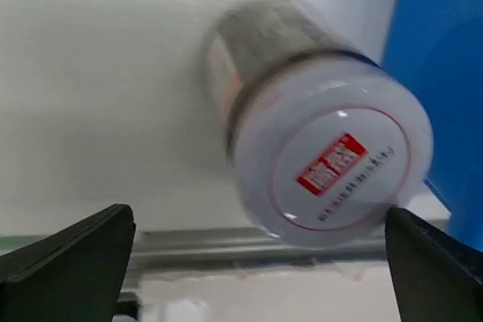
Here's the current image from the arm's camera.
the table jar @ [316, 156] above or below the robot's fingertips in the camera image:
Above
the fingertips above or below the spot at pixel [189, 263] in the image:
Above
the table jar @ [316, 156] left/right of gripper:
Right
